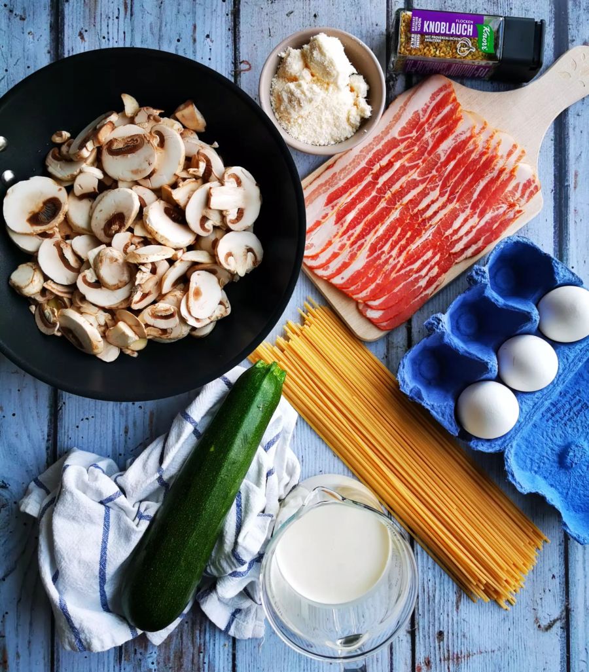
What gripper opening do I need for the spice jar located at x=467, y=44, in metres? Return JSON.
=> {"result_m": 0.044}
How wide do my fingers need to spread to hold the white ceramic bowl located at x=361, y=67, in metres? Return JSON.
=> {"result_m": 0.090}
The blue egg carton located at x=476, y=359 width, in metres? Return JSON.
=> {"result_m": 0.126}
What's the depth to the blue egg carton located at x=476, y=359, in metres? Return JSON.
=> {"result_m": 0.676}
